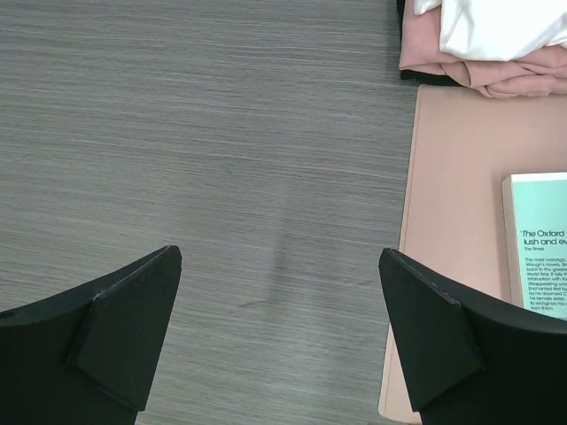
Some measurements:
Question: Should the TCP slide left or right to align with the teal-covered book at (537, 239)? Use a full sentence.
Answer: The side of the gripper that the teal-covered book at (537, 239) is on is the right.

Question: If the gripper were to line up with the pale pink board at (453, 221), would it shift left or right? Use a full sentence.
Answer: Measured against the claw, the pale pink board at (453, 221) lies right.

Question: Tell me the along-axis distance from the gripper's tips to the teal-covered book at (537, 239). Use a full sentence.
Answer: In the gripper's forward direction, the gap from the tips to the teal-covered book at (537, 239) measures 7.6 cm.

